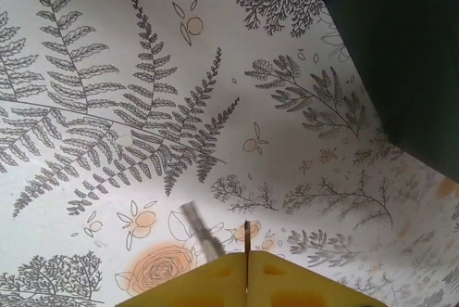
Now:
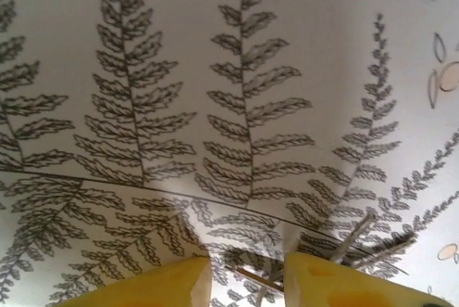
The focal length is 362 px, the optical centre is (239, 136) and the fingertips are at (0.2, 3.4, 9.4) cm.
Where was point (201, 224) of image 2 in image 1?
[60, 125]
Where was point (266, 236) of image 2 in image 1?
[107, 133]
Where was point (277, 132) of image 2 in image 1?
[92, 64]
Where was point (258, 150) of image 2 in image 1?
[83, 76]
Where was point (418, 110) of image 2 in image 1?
[181, 47]
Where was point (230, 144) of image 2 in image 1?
[64, 72]
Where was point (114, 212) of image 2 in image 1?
[1, 118]
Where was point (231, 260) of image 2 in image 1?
[88, 151]
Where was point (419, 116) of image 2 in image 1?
[183, 51]
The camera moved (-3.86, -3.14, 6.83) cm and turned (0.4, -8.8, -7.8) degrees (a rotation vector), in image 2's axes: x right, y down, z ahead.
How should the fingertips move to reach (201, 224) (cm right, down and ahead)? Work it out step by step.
In image 1: (60, 125)
Lens distortion: small
Without the rotation = (60, 125) rotated by (-0.4, 8.8, 7.8) degrees = (127, 109)
Parallax in y = 109 - 224 = -115 px
Pixels from centre = 109 - 136 = -27 px
Depth = (focal length * move down - pixels from centre * move ahead) / parallax = (362 * (-3.14) - (-27) * 6.83) / (-115) = (-1136.68 - (-184.41)) / (-115) = -952.27 / (-115) = 8.3 cm
Right of the camera = (x - centre x) * depth / focal length = (201 - 239) * 8.3 / 362 = -0.9 cm
Down from the camera = (y - centre y) * depth / focal length = (224 - 136) * 8.3 / 362 = 2.0 cm
From the fingertips = (right, down, depth) - fingertips = (-0.9, 2.0, 8.3) - (0.2, 3.4, 9.4) = (-1.1, -1.4, -1.1) cm
Between the fingers? maybe
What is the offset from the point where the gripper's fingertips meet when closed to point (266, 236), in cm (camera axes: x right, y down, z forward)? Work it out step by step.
In image 1: (107, 133)
Lens distortion: small
Without the rotation = (107, 133) rotated by (-0.4, 8.8, 7.8) degrees = (168, 122)
Parallax in y = 122 - 236 = -114 px
Pixels from centre = 122 - 136 = -14 px
Depth = (focal length * move down - pixels from centre * move ahead) / parallax = (362 * (-3.14) - (-14) * 6.83) / (-114) = (-1136.68 - (-95.62)) / (-114) = -1041.06 / (-114) = 9.1 cm
Right of the camera = (x - centre x) * depth / focal length = (266 - 239) * 9.1 / 362 = 0.7 cm
Down from the camera = (y - centre y) * depth / focal length = (236 - 136) * 9.1 / 362 = 2.5 cm
From the fingertips = (right, down, depth) - fingertips = (0.7, 2.5, 9.1) - (0.2, 3.4, 9.4) = (0.5, -0.9, -0.3) cm
Between the fingers? yes
